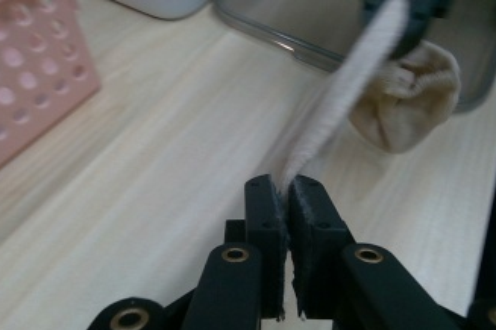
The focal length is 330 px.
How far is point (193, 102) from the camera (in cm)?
23.1
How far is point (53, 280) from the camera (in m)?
0.163
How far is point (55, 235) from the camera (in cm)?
17.6
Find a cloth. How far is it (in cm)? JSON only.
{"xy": [407, 102], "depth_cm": 16.6}
